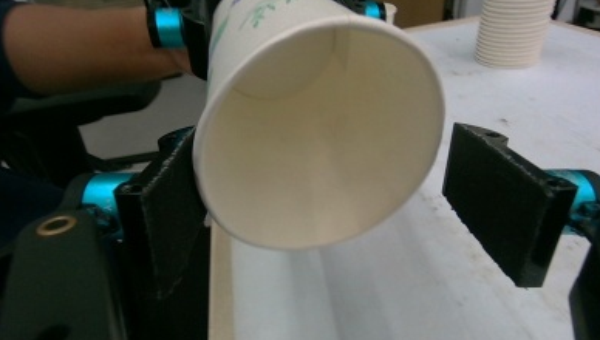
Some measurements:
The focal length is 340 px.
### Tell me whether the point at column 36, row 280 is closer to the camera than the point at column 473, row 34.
yes

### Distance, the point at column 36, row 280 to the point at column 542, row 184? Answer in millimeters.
about 98 millimetres

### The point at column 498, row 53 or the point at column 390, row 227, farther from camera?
the point at column 498, row 53

